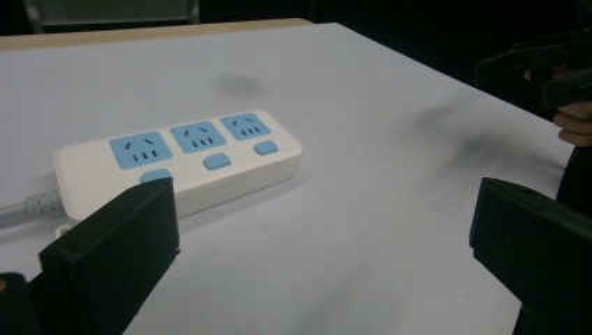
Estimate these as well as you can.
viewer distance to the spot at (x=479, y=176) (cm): 32.9
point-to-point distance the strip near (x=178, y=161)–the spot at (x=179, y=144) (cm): 1.8
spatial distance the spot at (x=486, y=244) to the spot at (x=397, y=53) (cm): 58.4
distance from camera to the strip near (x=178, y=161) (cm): 21.4
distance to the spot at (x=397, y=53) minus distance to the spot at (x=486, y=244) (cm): 51.0
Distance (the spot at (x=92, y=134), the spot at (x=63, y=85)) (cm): 8.9
